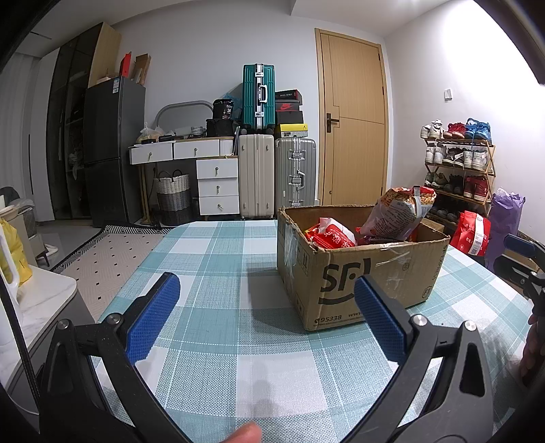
> Depth reading at the spot at pixel (230, 130)?
1635 millimetres
> How far is the spot at pixel (214, 381) from the spot at pixel (278, 355)?
70 millimetres
> Is the spot at pixel (278, 355) more remote from the camera than the spot at pixel (315, 40)? (Y/N)
N
> I'm trying to tell which is farther from the camera, the spot at pixel (123, 296) or the spot at pixel (214, 381).
The spot at pixel (123, 296)
